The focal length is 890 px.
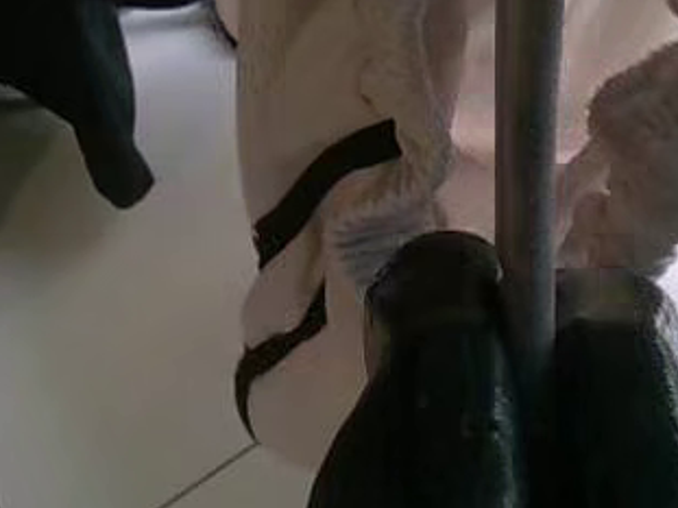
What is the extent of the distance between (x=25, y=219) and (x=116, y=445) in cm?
24.2

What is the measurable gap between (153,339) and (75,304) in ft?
0.27

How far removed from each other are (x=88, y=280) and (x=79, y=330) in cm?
4.9

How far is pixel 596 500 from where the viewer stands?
2.46 inches

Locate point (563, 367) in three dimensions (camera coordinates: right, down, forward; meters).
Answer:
(0.019, 0.010, 0.075)

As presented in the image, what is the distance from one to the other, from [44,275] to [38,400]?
0.387ft

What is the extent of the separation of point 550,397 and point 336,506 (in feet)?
0.07

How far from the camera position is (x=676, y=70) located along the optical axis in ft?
0.32

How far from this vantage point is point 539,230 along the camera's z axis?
0.07 metres

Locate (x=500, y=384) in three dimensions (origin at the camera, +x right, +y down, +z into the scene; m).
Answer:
(0.013, 0.010, 0.070)

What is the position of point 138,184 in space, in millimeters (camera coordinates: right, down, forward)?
(-193, -69, 896)

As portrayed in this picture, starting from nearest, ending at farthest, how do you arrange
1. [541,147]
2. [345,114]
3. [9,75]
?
[541,147] < [345,114] < [9,75]

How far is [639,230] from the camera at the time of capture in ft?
0.35

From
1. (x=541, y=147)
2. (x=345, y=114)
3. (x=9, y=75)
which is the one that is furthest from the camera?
(x=9, y=75)

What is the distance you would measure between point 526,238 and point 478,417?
17 mm

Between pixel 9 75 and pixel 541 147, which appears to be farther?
pixel 9 75

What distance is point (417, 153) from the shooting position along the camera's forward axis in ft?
0.35

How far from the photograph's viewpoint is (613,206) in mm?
108

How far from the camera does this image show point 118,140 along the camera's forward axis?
842 mm

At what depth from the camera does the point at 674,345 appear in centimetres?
7.4

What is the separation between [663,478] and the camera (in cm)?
6.1
